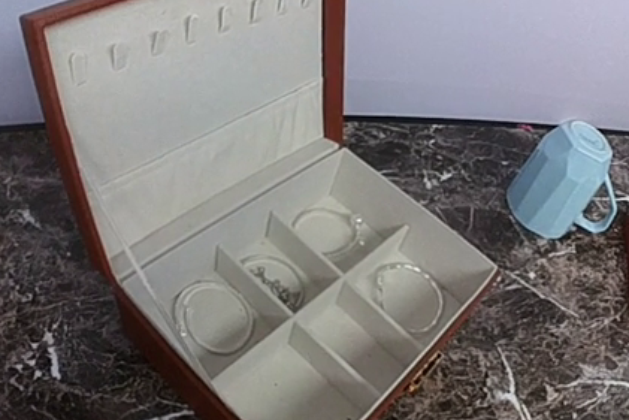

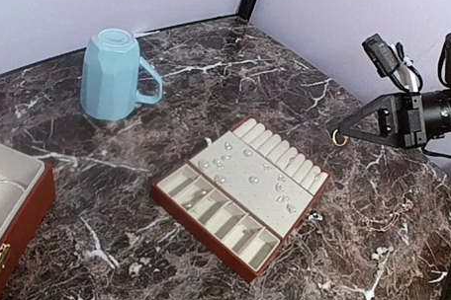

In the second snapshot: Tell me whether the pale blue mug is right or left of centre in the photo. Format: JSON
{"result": "left"}
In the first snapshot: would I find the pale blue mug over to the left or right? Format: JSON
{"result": "right"}
